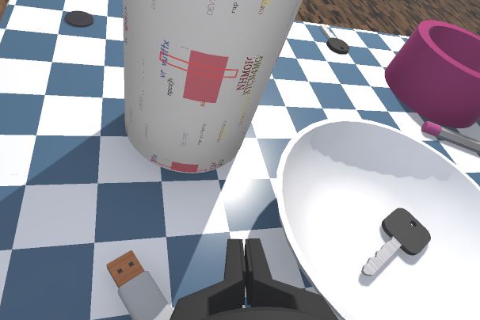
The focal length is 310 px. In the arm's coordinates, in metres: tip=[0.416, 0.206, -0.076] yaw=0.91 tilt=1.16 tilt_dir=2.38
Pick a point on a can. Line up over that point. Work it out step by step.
Can: at (201, 59)
Where the gripper would land, going straight down: (231, 270)
Offset right in the picture: about -0.030 m
Offset up in the picture: about 0.051 m
Picture right, in the arm's axes = (cos(yaw), sin(yaw)) = (cos(0.91), sin(0.91)) = (0.614, 0.790)
Picture up, in the arm's axes = (-sin(yaw), cos(yaw)) = (-0.790, 0.614)
Move = offset right * picture right + offset up * picture up = -0.030 * (0.614, 0.790) + 0.051 * (-0.790, 0.614) = (-0.059, 0.008) m
Goal = tip + move = (0.416, 0.206) + (-0.059, 0.008) = (0.357, 0.214) m
Length of the move = sqrt((-0.059)^2 + 0.008^2) = 0.060 m
Lined up before moving (within 0.02 m)? 0.060 >= 0.02, so no
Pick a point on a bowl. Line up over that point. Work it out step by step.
Bowl: at (348, 230)
Where the gripper would land, going straight down: (231, 270)
Offset right in the picture: about 0.068 m
Offset up in the picture: about 0.025 m
Picture right, in the arm's axes = (cos(yaw), sin(yaw)) = (cos(0.91), sin(0.91)) = (0.614, 0.790)
Picture up, in the arm's axes = (-sin(yaw), cos(yaw)) = (-0.790, 0.614)
Move = offset right * picture right + offset up * picture up = 0.068 * (0.614, 0.790) + 0.025 * (-0.790, 0.614) = (0.022, 0.069) m
Goal = tip + move = (0.416, 0.206) + (0.022, 0.069) = (0.438, 0.275) m
Length of the move = sqrt(0.022^2 + 0.069^2) = 0.072 m
Lined up before moving (within 0.02 m)? 0.072 >= 0.02, so no
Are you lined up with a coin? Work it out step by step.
Coin: at (79, 19)
Where the gripper would land, going straight down: (231, 270)
Offset right in the picture: about -0.116 m
Offset up in the picture: about 0.187 m
Picture right, in the arm's axes = (cos(yaw), sin(yaw)) = (cos(0.91), sin(0.91)) = (0.614, 0.790)
Picture up, in the arm's axes = (-sin(yaw), cos(yaw)) = (-0.790, 0.614)
Move = offset right * picture right + offset up * picture up = -0.116 * (0.614, 0.790) + 0.187 * (-0.790, 0.614) = (-0.219, 0.023) m
Goal = tip + move = (0.416, 0.206) + (-0.219, 0.023) = (0.197, 0.229) m
Length of the move = sqrt((-0.219)^2 + 0.023^2) = 0.220 m
Lined up (within 0.02 m)? 0.220 >= 0.02, so no
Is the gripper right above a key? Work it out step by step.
Key: at (398, 238)
Where the gripper would land, going straight down: (231, 270)
Offset right in the picture: about 0.095 m
Offset up in the picture: about 0.021 m
Picture right, in the arm's axes = (cos(yaw), sin(yaw)) = (cos(0.91), sin(0.91)) = (0.614, 0.790)
Picture up, in the arm's axes = (-sin(yaw), cos(yaw)) = (-0.790, 0.614)
Move = offset right * picture right + offset up * picture up = 0.095 * (0.614, 0.790) + 0.021 * (-0.790, 0.614) = (0.042, 0.088) m
Goal = tip + move = (0.416, 0.206) + (0.042, 0.088) = (0.458, 0.294) m
Length of the move = sqrt(0.042^2 + 0.088^2) = 0.098 m
Lined up (within 0.02 m)? 0.098 >= 0.02, so no
